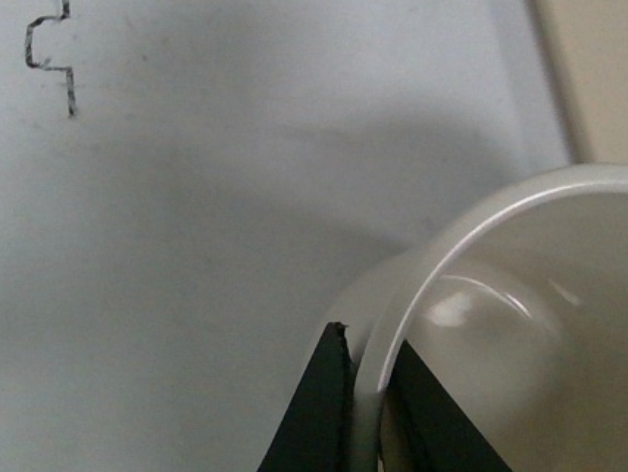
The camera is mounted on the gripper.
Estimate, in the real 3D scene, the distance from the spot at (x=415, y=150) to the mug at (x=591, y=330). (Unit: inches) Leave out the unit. 3.2
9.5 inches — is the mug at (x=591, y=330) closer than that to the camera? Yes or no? yes
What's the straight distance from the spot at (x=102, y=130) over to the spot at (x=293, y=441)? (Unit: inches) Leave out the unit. 5.9
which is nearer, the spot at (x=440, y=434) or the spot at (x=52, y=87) spot at (x=440, y=434)
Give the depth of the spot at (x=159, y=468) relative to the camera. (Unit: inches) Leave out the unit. 6.7
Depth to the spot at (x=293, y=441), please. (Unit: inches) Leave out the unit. 2.9
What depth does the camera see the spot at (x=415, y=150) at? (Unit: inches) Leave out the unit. 8.1
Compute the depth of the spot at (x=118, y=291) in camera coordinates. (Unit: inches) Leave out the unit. 7.0
